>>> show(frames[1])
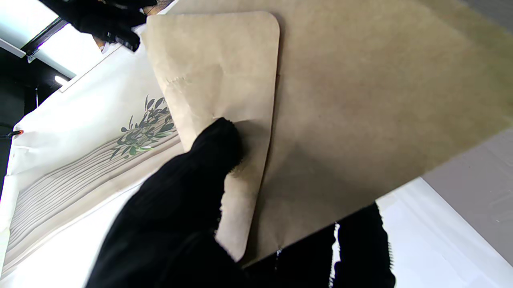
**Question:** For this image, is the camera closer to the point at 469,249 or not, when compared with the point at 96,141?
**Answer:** Yes

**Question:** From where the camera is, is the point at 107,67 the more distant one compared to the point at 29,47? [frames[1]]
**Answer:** No

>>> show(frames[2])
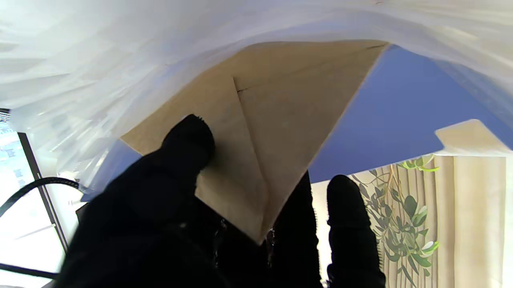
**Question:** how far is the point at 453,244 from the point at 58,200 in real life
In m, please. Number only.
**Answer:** 3.237

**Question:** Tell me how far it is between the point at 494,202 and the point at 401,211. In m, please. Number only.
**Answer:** 0.218

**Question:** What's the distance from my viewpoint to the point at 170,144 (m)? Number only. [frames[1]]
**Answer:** 0.670

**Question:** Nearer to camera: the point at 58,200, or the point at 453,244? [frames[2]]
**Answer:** point at 453,244

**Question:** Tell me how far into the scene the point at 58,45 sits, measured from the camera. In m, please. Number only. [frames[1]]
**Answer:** 2.652

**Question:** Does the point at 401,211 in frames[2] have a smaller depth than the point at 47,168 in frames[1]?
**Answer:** Yes

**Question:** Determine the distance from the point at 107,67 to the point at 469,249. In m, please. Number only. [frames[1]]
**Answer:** 1.321

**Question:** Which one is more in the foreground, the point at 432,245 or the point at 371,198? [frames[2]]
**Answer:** point at 432,245

